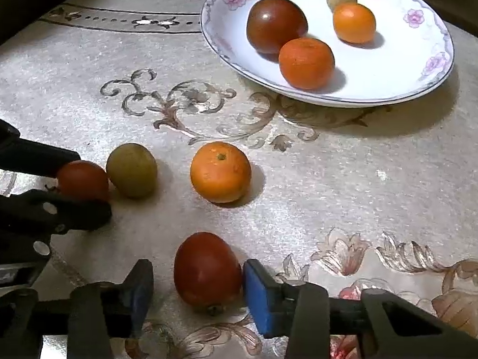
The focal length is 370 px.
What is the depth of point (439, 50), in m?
0.198
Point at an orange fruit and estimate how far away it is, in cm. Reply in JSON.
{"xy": [219, 165], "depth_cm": 17.7}
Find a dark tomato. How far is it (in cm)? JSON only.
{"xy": [209, 277], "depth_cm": 13.0}
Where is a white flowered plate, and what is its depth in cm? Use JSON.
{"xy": [408, 59], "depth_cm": 22.0}
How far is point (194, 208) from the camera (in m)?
0.190
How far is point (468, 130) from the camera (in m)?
0.192
